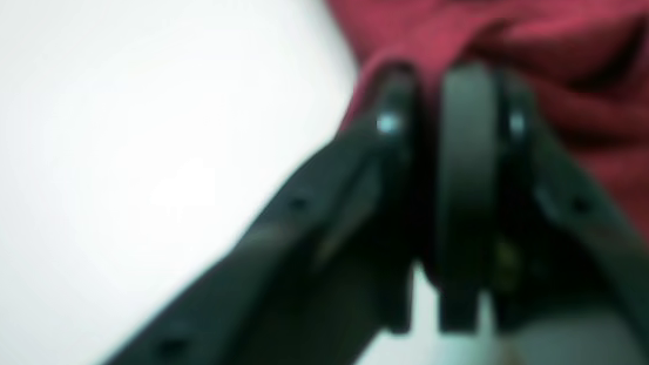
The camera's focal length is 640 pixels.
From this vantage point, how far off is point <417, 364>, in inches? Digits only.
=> 8.5
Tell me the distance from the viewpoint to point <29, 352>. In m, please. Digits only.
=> 0.224
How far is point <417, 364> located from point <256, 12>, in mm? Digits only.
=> 176
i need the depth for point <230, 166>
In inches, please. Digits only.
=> 10.1
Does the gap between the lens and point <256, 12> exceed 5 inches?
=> Yes
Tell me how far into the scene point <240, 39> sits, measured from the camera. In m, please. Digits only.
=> 0.294
